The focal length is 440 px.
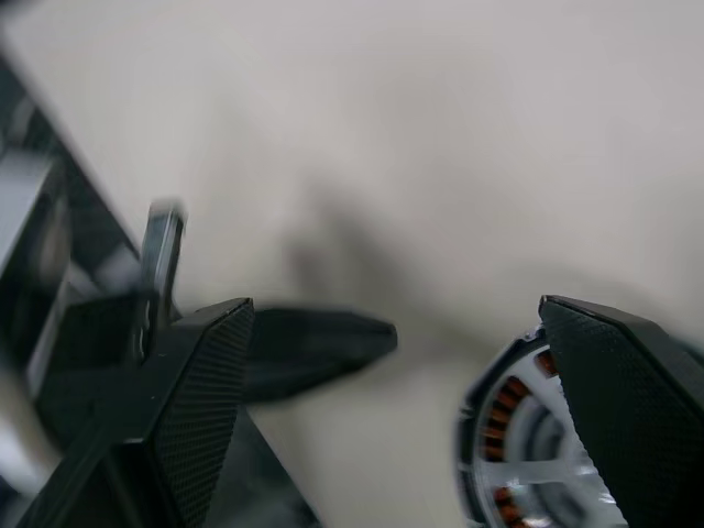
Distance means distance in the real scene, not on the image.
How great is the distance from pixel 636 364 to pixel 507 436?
0.242ft

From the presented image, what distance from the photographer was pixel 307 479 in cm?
17.9

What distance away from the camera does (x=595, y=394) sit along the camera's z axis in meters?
0.08

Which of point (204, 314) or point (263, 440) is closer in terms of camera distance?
point (204, 314)

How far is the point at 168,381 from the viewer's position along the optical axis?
0.06m

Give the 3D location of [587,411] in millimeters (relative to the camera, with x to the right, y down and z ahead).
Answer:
(46, 28, 82)

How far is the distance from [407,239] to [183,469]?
0.514 feet

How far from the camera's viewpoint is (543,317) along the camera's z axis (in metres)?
0.10

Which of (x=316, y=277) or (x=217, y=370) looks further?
(x=316, y=277)

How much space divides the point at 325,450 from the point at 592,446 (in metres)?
0.12

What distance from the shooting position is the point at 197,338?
7.2cm

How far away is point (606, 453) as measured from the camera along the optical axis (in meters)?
0.08

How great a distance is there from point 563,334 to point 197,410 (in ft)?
0.24

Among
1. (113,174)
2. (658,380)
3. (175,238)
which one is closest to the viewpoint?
(658,380)

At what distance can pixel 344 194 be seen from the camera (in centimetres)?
22.7

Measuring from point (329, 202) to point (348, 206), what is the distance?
0.035 ft

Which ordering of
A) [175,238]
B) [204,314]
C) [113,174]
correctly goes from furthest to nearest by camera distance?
1. [113,174]
2. [175,238]
3. [204,314]

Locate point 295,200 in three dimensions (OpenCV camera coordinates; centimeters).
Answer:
(-2.7, -3.4, 23.5)

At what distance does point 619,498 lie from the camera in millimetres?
72

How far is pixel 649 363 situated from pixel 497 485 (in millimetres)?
82

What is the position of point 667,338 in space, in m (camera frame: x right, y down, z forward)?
(0.054, 0.012, 0.072)

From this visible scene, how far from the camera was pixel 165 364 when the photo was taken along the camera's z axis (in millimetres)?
66

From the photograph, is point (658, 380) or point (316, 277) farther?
point (316, 277)
